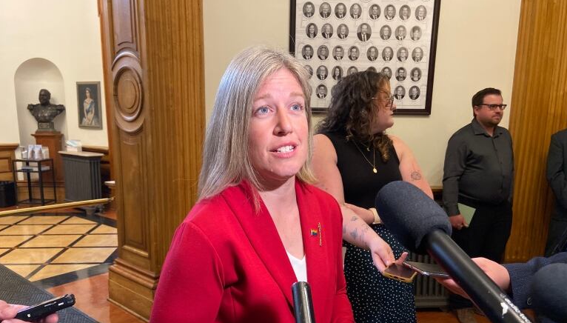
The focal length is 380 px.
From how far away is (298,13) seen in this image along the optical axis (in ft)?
9.07

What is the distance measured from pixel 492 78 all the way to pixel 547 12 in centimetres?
61

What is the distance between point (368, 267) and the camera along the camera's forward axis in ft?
5.34

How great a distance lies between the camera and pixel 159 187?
8.34ft

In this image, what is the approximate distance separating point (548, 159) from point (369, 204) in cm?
206

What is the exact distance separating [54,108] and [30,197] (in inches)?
66.8

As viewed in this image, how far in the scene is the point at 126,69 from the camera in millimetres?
2568

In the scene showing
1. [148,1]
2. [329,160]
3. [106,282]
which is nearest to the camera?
[329,160]

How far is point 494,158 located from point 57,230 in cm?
515

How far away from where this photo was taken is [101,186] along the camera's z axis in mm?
6411

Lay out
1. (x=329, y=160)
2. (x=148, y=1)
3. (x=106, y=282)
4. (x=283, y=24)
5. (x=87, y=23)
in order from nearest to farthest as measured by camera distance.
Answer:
(x=329, y=160)
(x=148, y=1)
(x=283, y=24)
(x=106, y=282)
(x=87, y=23)

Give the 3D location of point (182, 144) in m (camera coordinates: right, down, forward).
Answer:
(-0.66, -0.11, 2.50)

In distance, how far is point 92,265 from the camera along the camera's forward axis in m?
3.87

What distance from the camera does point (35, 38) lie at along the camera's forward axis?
7035 millimetres

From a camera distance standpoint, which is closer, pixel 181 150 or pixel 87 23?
pixel 181 150

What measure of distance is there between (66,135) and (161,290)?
7.52m

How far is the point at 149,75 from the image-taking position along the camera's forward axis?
7.91 ft

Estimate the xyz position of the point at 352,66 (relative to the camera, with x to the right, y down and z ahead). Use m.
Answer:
(0.53, -0.73, 2.91)

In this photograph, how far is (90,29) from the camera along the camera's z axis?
22.3 ft

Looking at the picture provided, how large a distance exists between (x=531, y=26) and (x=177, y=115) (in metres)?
2.76

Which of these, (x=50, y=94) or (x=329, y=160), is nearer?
(x=329, y=160)

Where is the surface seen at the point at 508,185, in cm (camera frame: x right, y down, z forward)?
(166, 18, 281)
